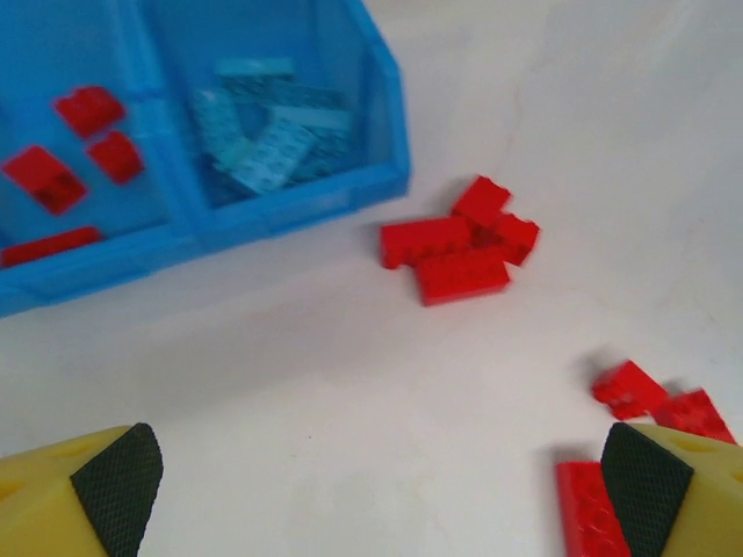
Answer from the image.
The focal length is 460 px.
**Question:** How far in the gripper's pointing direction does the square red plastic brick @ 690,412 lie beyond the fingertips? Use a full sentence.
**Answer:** Along the tool axis, the square red plastic brick @ 690,412 sits beyond the tool tip by 15.7 cm.

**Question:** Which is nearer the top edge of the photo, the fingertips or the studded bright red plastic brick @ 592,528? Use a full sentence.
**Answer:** The fingertips are closer to the top edge than the studded bright red plastic brick @ 592,528.

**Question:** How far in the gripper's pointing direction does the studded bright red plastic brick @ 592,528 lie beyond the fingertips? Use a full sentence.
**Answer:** Along the tool axis, the studded bright red plastic brick @ 592,528 sits beyond the tool tip by 10.4 cm.

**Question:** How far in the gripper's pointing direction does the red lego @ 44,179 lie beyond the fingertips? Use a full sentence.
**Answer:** Along the tool axis, the red lego @ 44,179 sits beyond the tool tip by 25.8 cm.

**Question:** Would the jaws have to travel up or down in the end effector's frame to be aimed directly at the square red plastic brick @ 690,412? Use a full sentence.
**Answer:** In the tool frame, pointing straight at the square red plastic brick @ 690,412 requires the gripper to move down.

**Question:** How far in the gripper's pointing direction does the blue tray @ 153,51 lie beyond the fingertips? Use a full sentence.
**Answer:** Along the tool axis, the blue tray @ 153,51 sits beyond the tool tip by 24.7 cm.

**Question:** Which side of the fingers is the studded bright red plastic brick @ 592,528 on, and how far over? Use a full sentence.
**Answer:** Lining my fingers up with the studded bright red plastic brick @ 592,528 takes a sideways move of 12.5 cm to the right.

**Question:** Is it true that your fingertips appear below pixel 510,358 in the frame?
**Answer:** Yes.

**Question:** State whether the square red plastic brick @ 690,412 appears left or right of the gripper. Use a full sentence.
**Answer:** The side of the gripper that the square red plastic brick @ 690,412 is on is the right.

